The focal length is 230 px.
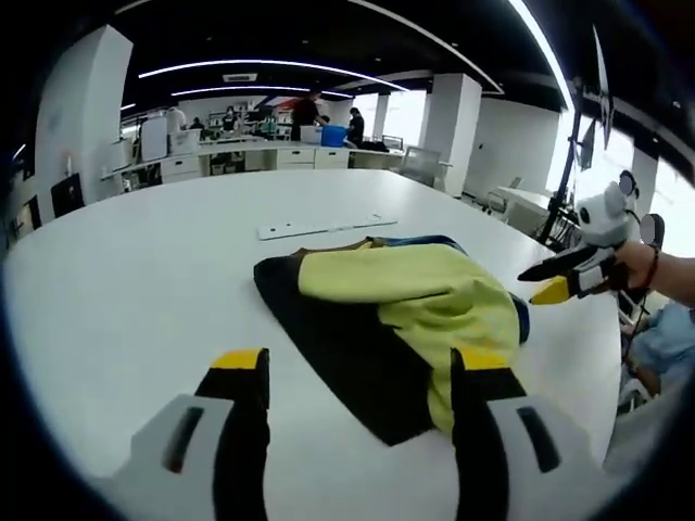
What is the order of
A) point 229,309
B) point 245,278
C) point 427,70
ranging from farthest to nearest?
1. point 427,70
2. point 245,278
3. point 229,309

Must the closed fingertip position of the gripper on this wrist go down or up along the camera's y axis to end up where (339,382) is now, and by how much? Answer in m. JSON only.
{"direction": "down", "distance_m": 0.049}

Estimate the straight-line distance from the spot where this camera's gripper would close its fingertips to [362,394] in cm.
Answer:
6.2

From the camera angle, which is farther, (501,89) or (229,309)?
(501,89)

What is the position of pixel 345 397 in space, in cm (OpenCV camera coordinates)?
(-0.9, 10.8, 15.0)

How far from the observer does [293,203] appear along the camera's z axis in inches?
20.42

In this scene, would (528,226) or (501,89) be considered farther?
(501,89)

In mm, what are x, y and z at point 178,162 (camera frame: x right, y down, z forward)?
(-1542, -809, 1400)

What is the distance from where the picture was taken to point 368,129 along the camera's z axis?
6010 millimetres

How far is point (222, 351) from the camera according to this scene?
167 millimetres

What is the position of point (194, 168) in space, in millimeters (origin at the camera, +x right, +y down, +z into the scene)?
(-1430, -768, 1534)

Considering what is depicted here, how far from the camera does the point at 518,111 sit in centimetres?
317.5

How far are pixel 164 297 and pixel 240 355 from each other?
207 millimetres

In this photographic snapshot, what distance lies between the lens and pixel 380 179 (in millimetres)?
903

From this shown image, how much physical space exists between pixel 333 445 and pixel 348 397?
0.135 feet

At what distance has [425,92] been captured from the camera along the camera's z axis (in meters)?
4.393

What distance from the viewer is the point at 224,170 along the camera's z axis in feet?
12.109

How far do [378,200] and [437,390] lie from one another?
0.545 m

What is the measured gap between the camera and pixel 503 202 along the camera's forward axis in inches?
99.40

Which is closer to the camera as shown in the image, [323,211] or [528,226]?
[323,211]

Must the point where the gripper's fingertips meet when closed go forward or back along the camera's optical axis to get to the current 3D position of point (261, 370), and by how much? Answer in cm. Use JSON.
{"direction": "back", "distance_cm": 3.9}

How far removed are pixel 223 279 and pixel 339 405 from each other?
0.205 m

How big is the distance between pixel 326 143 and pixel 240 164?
2.524 m

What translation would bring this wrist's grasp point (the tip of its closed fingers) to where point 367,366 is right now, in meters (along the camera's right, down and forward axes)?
(0.011, 0.041, 0.050)

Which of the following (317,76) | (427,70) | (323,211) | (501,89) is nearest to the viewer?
(323,211)

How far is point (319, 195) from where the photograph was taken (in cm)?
59.1

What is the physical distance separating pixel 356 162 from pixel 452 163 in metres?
2.080
